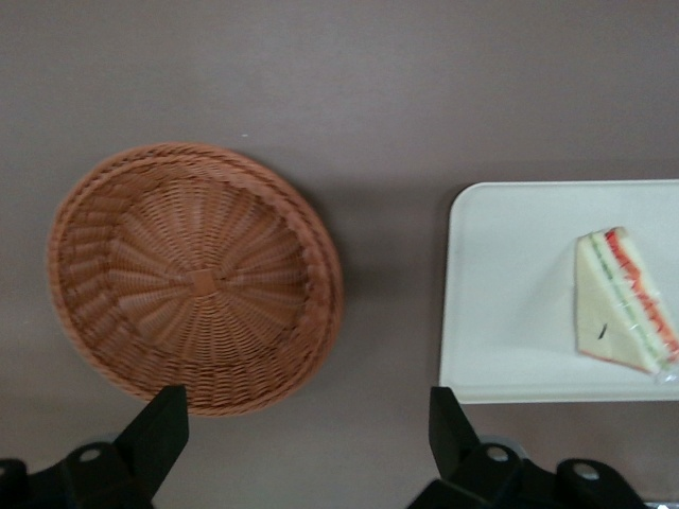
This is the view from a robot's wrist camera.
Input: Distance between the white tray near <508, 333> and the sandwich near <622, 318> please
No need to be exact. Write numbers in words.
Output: one hundred sixteen millimetres
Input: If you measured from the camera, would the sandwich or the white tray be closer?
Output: the sandwich
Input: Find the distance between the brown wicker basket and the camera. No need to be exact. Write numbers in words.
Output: four hundred forty-three millimetres
